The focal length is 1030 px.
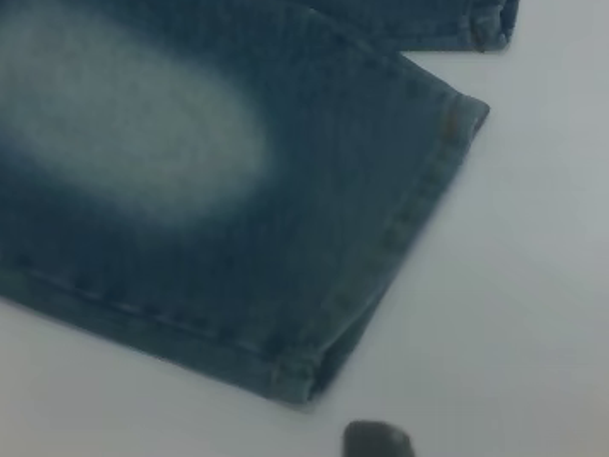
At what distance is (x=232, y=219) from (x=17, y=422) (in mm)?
126

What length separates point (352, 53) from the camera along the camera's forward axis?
0.508 m

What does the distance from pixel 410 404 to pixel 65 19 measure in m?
0.258

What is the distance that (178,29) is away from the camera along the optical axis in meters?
0.515

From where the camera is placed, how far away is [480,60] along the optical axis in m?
0.516

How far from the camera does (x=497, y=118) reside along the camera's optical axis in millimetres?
498

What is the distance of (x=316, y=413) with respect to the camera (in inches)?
16.60

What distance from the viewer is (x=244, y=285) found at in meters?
0.448

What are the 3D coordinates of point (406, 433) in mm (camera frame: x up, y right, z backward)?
(-82, 41, -418)

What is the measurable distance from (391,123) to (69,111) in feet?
0.504

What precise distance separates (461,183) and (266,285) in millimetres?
104

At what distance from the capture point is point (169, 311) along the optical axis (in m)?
0.441

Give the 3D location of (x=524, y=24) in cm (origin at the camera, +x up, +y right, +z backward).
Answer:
(10.3, 11.0, -52.7)

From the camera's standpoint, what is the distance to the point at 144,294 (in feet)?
1.460

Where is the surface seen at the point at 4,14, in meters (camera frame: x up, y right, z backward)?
(0.109, -0.152, -0.519)

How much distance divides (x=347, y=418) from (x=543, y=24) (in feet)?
0.762

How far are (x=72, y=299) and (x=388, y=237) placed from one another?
5.53 inches

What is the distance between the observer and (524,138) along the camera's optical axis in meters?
0.492
